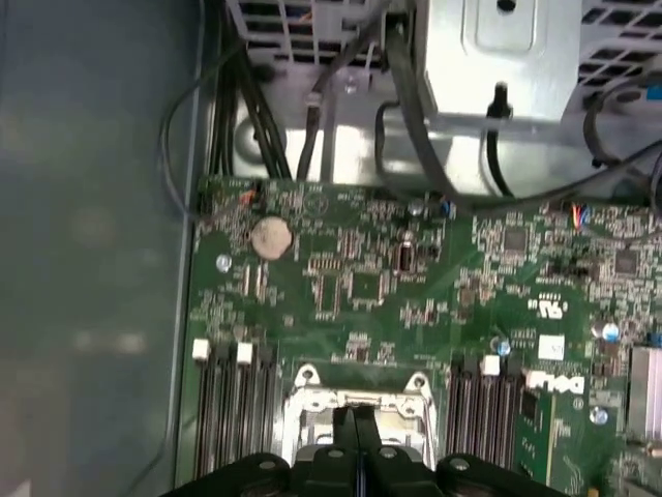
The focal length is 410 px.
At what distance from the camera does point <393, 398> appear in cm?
20.0 centimetres
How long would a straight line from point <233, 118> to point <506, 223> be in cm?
15.5 centimetres
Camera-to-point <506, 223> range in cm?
20.8 centimetres
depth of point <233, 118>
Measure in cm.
22.3 centimetres
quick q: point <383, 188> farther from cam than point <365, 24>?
yep
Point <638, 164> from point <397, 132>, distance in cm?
12.3 centimetres
